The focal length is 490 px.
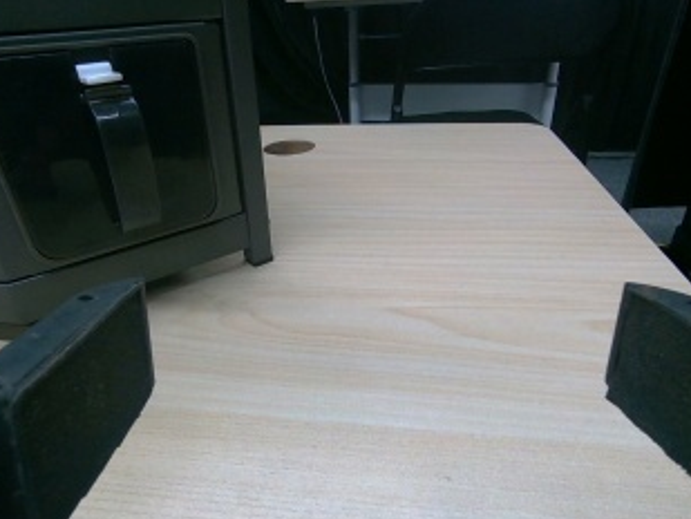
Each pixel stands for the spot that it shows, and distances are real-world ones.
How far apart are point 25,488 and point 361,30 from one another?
2031 mm

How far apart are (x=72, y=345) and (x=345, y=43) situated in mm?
2149

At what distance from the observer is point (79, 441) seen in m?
0.067

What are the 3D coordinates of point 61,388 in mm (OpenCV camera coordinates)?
(-37, 17, 62)

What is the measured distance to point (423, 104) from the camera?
1947 millimetres

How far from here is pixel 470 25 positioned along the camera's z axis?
0.973m

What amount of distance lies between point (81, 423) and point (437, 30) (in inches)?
40.73

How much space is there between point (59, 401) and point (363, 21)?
2.022 meters

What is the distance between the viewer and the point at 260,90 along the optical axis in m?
2.192

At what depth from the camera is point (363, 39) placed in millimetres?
1880

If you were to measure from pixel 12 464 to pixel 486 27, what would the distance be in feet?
3.605

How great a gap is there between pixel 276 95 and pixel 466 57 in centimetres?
134.7

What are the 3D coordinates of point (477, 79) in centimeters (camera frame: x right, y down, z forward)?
(50.5, -69.1, 188.6)

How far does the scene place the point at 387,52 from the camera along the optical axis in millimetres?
1901

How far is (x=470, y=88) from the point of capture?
1899 mm

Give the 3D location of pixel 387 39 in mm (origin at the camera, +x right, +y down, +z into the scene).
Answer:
(161, -842, 1871)

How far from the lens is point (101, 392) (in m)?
0.073

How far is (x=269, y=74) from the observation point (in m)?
2.153
